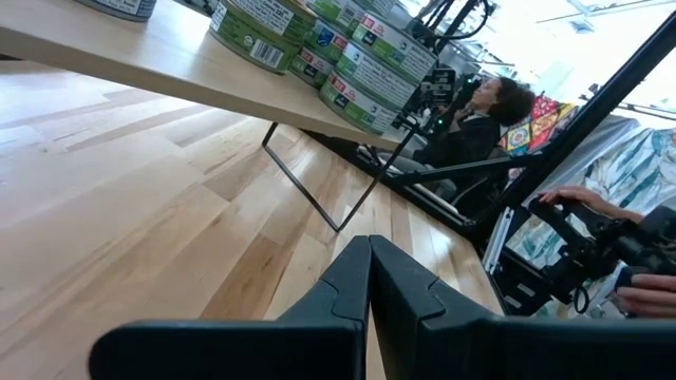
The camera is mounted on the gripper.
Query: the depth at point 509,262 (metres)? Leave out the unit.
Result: 0.787
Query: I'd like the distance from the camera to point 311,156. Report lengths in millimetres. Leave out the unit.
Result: 637
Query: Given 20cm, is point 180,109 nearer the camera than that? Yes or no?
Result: no
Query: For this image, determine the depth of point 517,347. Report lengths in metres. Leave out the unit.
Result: 0.036
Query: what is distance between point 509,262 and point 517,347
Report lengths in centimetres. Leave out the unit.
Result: 85.1
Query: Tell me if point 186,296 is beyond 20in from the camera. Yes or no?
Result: no
